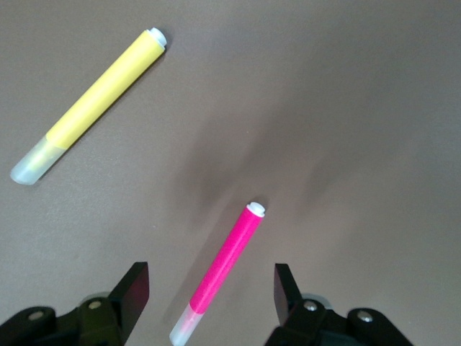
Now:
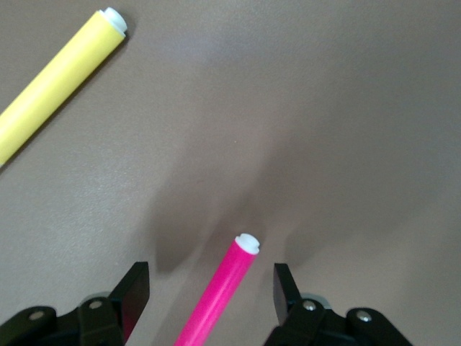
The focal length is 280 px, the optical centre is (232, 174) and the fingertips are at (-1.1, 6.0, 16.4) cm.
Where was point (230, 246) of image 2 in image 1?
[242, 212]
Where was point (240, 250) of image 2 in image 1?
[250, 215]
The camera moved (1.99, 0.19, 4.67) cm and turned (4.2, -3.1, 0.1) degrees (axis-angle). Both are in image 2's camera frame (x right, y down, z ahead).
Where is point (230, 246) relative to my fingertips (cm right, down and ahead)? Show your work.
Same point in image 1: (242, 212)
Lens distortion: small
Corrected for the turn = (242, 212) rotated by (-4.2, 3.1, -0.1) degrees = (258, 233)
Parallax in x = 258 - 230 = 28 px
Pixels from centre = 258 - 232 = 26 px
Depth = (focal length * move right - pixels from centre * move ahead) / parallax = (280 * 1.99 - 26 * 4.67) / 28 = (557.2 - 121.42) / 28 = 435.78 / 28 = 15.6 cm
Right of the camera = (x - centre x) * depth / focal length = (230 - 232) * 15.6 / 280 = -0.1 cm
Down from the camera = (y - centre y) * depth / focal length = (246 - 174) * 15.6 / 280 = 4.0 cm
From the fingertips = (right, down, depth) - fingertips = (-0.1, 4.0, 15.6) - (-1.1, 6.0, 16.4) = (1.0, -2.0, -0.8) cm
Is that point where the fingertips would close? no
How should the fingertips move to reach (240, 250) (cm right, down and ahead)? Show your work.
Same point in image 1: (250, 215)
Lens distortion: small
Corrected for the turn = (250, 215) rotated by (-4.2, 3.1, -0.1) degrees = (266, 236)
Parallax in x = 266 - 240 = 26 px
Pixels from centre = 266 - 232 = 34 px
Depth = (focal length * move right - pixels from centre * move ahead) / parallax = (280 * 1.99 - 34 * 4.67) / 26 = (557.2 - 158.78) / 26 = 398.42 / 26 = 15.3 cm
Right of the camera = (x - centre x) * depth / focal length = (240 - 232) * 15.3 / 280 = 0.4 cm
Down from the camera = (y - centre y) * depth / focal length = (250 - 174) * 15.3 / 280 = 4.2 cm
From the fingertips = (right, down, depth) - fingertips = (0.4, 4.2, 15.3) - (-1.1, 6.0, 16.4) = (1.5, -1.8, -1.1) cm
Is that point where the fingertips would close? no
